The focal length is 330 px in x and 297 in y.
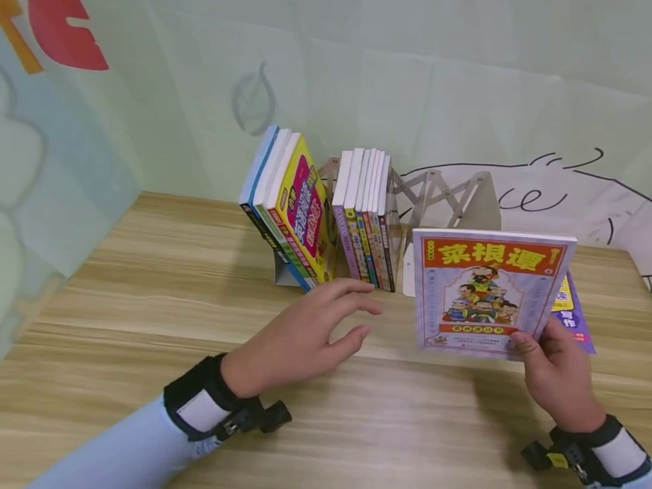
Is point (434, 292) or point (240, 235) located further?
point (240, 235)

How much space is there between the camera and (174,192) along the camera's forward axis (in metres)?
0.665

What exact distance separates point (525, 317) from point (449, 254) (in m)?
0.134

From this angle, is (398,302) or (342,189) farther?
(398,302)

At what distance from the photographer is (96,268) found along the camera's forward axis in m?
0.574

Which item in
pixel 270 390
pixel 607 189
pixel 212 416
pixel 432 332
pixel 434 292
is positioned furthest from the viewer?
pixel 607 189

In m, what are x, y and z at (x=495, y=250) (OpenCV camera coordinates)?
(0.165, 0.006, 0.305)

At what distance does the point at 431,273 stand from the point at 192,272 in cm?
39.8

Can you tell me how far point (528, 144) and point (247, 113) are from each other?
1.436 feet

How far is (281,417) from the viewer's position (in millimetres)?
350

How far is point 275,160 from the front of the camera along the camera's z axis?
42.6 centimetres

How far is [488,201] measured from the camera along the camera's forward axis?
1.623 feet

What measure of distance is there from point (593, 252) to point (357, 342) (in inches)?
22.76

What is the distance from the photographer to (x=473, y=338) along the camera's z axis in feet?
1.306

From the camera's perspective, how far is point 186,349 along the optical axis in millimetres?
479

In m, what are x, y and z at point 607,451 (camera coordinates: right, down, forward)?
(0.277, 0.227, 0.295)

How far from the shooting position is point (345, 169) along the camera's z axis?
453mm

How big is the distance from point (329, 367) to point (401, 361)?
0.198 meters

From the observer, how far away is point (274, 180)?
1.329 feet

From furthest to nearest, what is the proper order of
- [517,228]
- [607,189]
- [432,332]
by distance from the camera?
[517,228] > [607,189] > [432,332]

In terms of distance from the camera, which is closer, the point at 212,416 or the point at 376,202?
the point at 212,416

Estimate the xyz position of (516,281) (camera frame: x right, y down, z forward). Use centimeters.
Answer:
(19.7, 4.3, 32.3)

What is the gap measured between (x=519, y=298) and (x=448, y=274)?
8.3 cm
